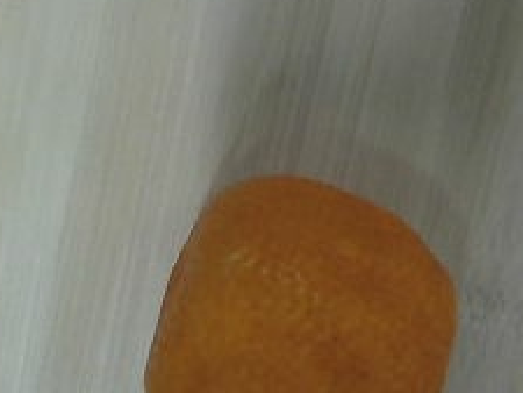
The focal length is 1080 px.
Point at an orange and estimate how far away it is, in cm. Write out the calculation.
Location: (301, 345)
Endpoints: (165, 295), (444, 375)
Span in pixels = sqrt((444 - 165)^2 + (375 - 295)^2) = 290 px
True span ≈ 6.0 cm
Depth = focal length * true span / span in pixels = 1080 * 6.0 / 290 = 22.3 cm
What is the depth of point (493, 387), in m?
0.275
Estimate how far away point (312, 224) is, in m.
0.224
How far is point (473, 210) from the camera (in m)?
0.266
